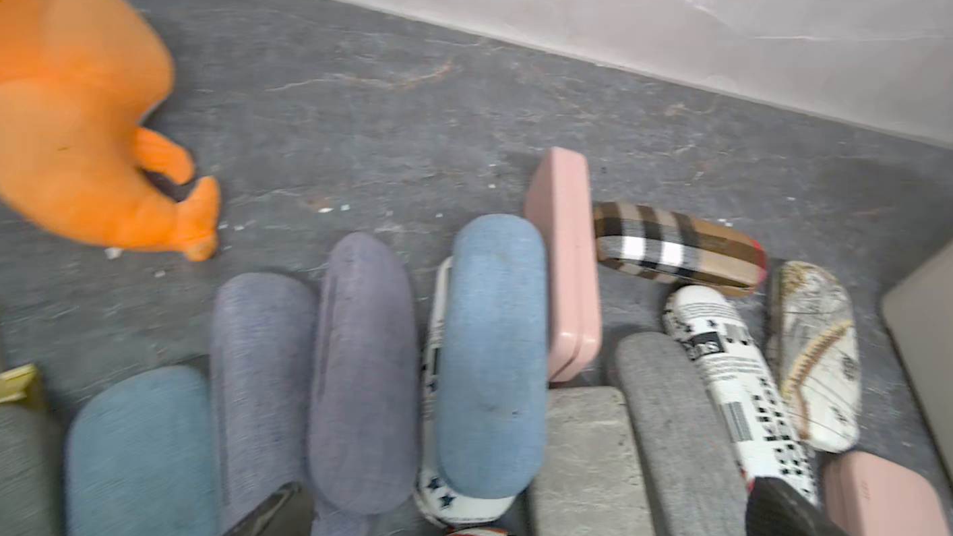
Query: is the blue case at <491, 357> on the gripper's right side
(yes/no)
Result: no
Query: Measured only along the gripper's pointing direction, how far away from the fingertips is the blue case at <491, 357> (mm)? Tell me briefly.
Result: About 141mm, forward only.
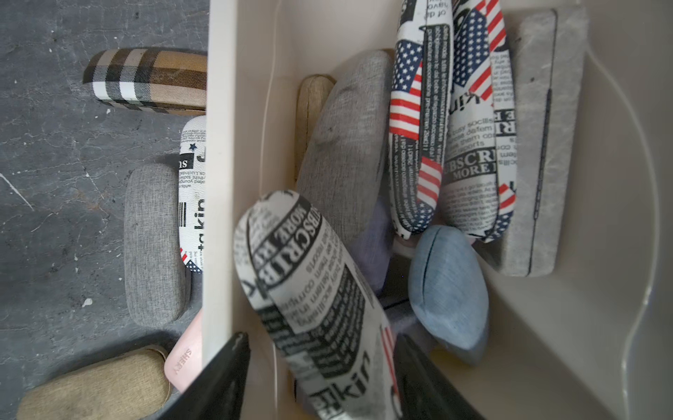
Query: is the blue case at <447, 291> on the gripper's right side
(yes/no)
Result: yes
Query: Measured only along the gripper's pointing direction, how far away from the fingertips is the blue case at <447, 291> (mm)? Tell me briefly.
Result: About 47mm, forward only.
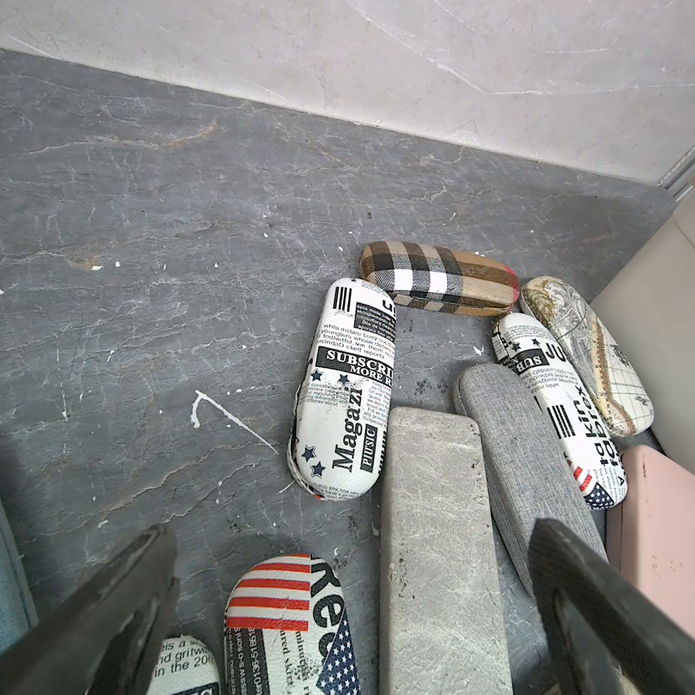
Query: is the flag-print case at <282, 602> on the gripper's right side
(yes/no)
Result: no
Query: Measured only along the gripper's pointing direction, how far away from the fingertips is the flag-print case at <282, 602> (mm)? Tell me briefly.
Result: About 51mm, forward only.
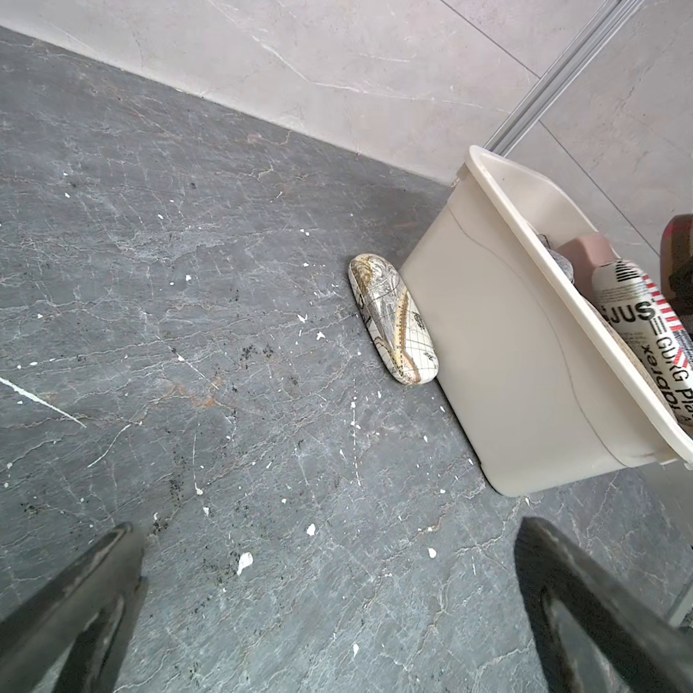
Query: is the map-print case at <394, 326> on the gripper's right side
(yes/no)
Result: yes
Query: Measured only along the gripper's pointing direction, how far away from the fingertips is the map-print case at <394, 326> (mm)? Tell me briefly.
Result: About 301mm, forward only.
